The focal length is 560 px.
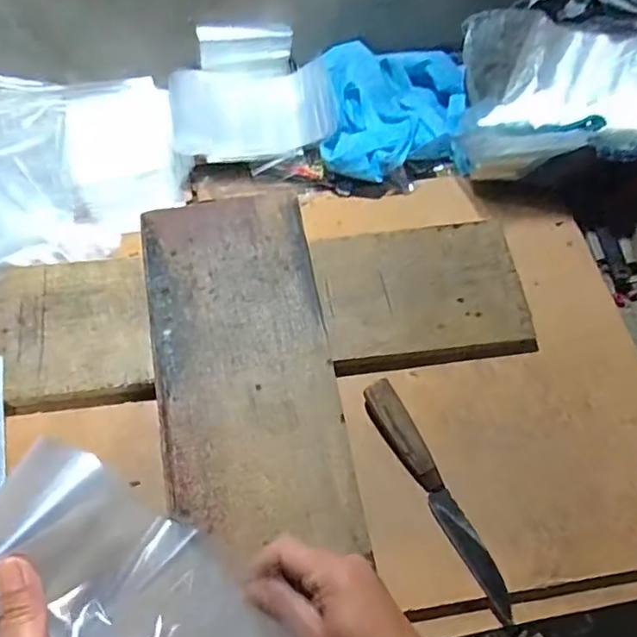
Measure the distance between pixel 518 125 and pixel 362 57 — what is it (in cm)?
21.9

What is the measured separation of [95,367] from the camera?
0.58m

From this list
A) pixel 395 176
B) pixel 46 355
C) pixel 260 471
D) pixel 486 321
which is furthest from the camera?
pixel 395 176

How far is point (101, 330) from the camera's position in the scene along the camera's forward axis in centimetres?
60.3

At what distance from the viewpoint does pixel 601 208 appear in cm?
76.3

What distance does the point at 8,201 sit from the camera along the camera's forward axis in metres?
0.66

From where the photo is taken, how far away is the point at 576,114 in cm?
73.9

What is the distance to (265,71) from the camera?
766mm

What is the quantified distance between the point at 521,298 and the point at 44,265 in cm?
55.6

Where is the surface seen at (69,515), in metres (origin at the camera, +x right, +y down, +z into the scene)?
(-0.139, 0.110, 0.295)

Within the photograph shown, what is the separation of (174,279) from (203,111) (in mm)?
254

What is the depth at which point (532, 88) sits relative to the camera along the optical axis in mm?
767

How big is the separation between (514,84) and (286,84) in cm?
28.1

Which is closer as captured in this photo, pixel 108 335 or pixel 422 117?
pixel 108 335

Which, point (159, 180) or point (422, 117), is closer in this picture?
point (159, 180)

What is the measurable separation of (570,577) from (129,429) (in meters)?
0.46

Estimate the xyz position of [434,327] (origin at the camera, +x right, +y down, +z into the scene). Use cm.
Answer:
(12.7, 1.2, 64.3)

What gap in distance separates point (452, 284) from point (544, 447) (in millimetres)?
203

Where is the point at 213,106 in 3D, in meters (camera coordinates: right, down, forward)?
(-0.136, -0.265, 0.737)

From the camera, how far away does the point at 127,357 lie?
0.59 m

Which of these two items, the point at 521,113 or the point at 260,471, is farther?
the point at 521,113

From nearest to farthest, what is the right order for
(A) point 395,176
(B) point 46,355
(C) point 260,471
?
1. (C) point 260,471
2. (B) point 46,355
3. (A) point 395,176

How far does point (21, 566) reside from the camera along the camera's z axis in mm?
265
